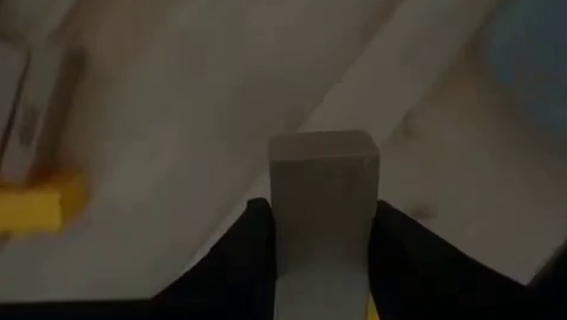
The camera is separated from pixel (x=372, y=195) by 9 centimetres.
From where the picture was taken, pixel (x=261, y=34) is about 22 centimetres away.
The picture puts pixel (x=431, y=83) at a depth of 23 centimetres.
Checking pixel (x=257, y=230) against pixel (x=500, y=225), the farther from the camera turns out to be pixel (x=500, y=225).
Measured point to point, pixel (x=372, y=195) and pixel (x=102, y=130) are 19 centimetres apart.
